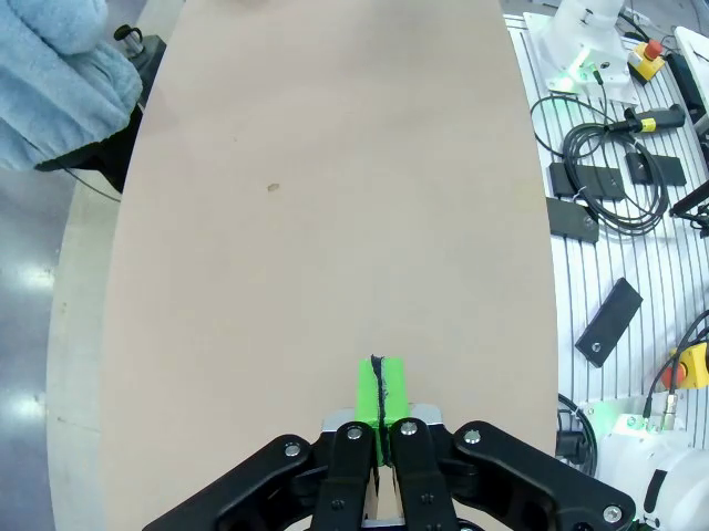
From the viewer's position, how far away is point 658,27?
1584mm

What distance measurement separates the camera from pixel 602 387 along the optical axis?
54.6 cm

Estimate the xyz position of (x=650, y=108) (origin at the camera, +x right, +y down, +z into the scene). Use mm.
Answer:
(621, -335, 618)

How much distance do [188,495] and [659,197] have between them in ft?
3.001

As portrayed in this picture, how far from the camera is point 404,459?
9.2 centimetres

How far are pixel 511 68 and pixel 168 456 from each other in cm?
73.3

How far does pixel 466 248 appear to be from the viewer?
1.541ft

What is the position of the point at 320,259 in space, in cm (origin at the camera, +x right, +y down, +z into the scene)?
(-3.7, -1.3, 47.9)

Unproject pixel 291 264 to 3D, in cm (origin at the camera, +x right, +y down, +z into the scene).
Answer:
(-7.2, -0.6, 48.0)

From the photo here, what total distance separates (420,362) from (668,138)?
2.429 feet

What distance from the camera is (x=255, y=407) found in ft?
1.459

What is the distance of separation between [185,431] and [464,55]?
25.98 inches

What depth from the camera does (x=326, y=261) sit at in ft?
1.566

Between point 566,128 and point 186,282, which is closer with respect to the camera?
point 186,282

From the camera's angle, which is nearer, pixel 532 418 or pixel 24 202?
pixel 532 418

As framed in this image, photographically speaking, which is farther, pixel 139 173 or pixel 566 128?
pixel 566 128

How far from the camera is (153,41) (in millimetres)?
1223

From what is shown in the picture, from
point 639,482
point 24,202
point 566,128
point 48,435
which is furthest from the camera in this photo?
point 24,202

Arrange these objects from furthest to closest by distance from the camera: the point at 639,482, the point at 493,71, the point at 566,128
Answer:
the point at 566,128 > the point at 493,71 > the point at 639,482

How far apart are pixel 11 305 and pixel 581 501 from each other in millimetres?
2232

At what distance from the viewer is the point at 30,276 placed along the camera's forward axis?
1492 mm

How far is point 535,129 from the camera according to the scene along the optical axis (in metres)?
0.659

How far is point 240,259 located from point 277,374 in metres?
0.148
